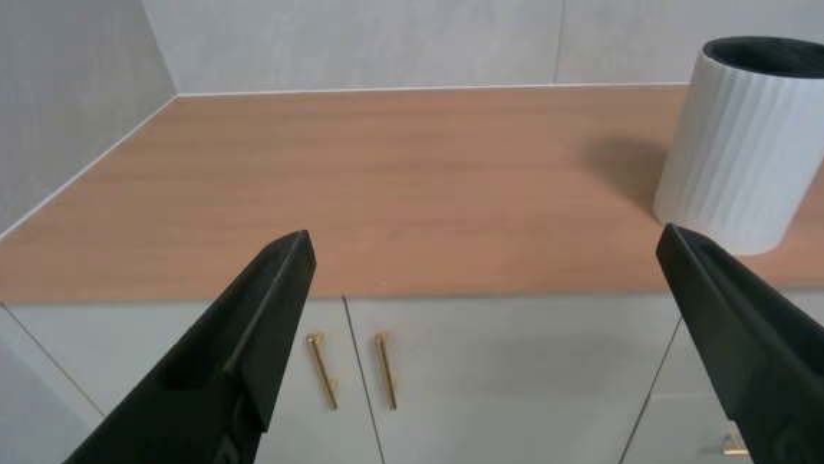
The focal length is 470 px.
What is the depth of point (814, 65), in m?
0.45
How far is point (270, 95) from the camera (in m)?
0.97
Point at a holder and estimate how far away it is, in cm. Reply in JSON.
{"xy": [755, 137], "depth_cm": 44.5}
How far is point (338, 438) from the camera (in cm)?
75.6
